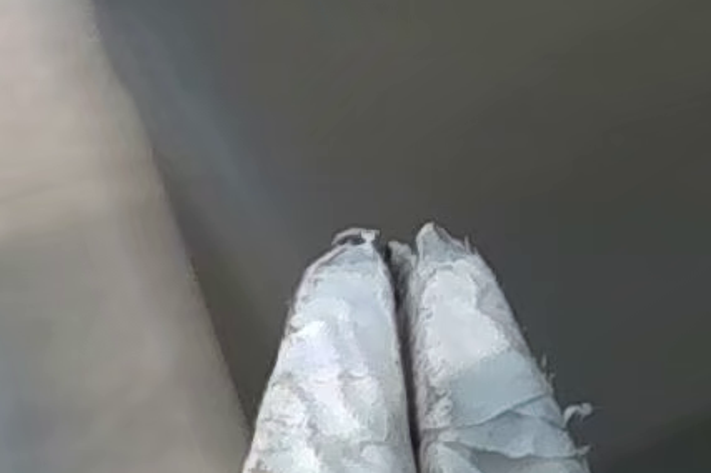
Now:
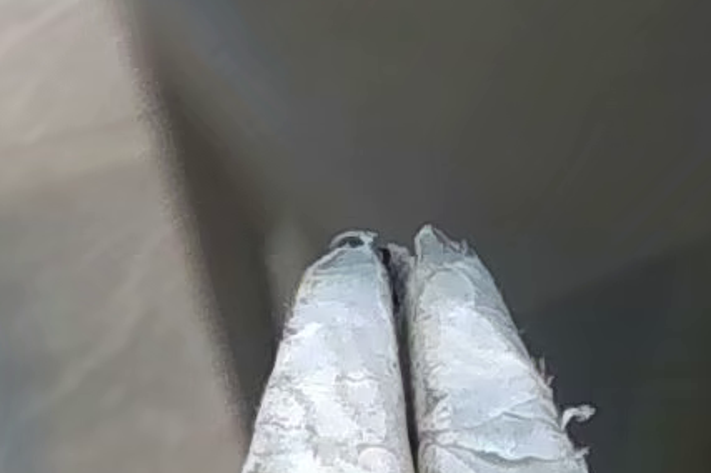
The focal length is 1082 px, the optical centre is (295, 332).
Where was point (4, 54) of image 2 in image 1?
[34, 89]
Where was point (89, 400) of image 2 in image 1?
[120, 445]
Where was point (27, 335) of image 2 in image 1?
[58, 378]
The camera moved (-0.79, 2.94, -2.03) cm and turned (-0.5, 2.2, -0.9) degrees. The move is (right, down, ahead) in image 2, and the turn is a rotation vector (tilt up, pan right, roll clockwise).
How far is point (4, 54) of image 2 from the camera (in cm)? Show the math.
Same point in image 1: (34, 89)
Lens distortion: small
With the camera's turn undone = (34, 89) rotated by (0.5, -2.2, 0.9) degrees = (-7, 72)
Disparity in y = 72 - 54 = 18 px
Pixels from centre = 72 - 332 = -260 px
Depth = (focal length · move down - pixels from centre · move ahead) / disparity = (1082 · 2.94 - (-260) · (-2.03)) / 18 = (3181.08 - 527.8) / 18 = 2653.28 / 18 = 147.4 cm
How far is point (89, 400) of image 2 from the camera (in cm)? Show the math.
Same point in image 1: (120, 445)
Lens distortion: small
With the camera's turn undone = (120, 445) rotated by (0.5, -2.2, 0.9) degrees = (76, 433)
Disparity in y = 433 - 400 = 33 px
Pixels from centre = 433 - 332 = 101 px
Depth = (focal length · move down - pixels from centre · move ahead) / disparity = (1082 · 2.94 - 101 · (-2.03)) / 33 = (3181.08 - (-205.03)) / 33 = 3386.11 / 33 = 102.6 cm
